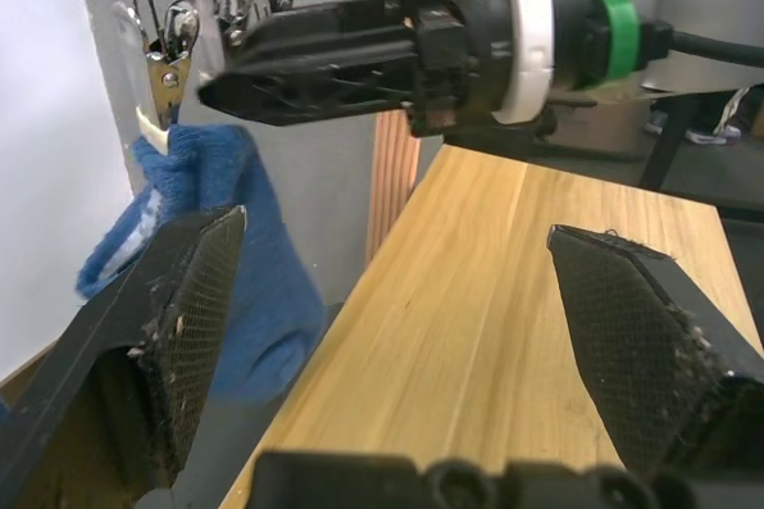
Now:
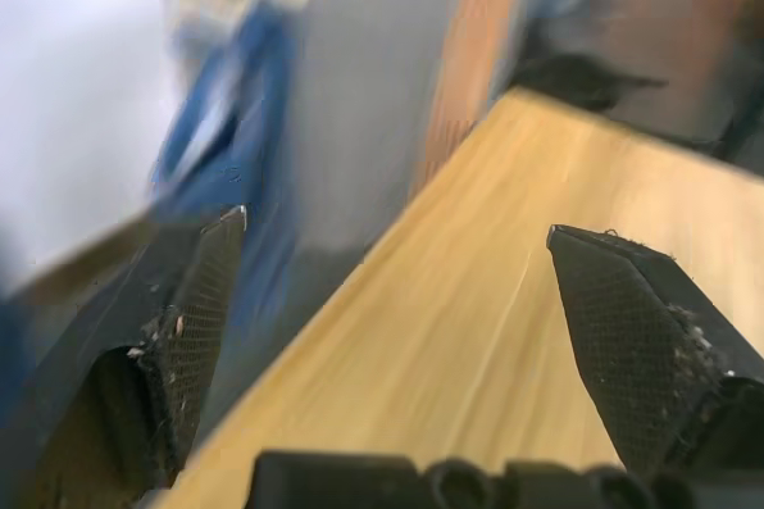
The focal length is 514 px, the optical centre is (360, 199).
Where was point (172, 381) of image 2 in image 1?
on the gripper
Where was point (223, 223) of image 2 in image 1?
on the gripper
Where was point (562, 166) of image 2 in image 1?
[506, 209]
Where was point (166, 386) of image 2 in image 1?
on the gripper
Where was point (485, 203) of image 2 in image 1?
[436, 256]
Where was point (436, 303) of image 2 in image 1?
[398, 366]
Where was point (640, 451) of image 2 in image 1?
on the gripper
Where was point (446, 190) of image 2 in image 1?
[398, 248]
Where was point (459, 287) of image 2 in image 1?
[419, 346]
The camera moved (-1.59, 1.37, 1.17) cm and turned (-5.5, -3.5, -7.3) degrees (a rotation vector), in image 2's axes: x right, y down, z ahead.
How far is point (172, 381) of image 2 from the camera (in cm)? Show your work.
Same point in image 1: it moves with the camera, so can't triangulate
Depth by eye: about 6.5 cm
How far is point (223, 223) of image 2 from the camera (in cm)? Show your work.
Same point in image 1: it moves with the camera, so can't triangulate
Depth by eye: about 9.1 cm
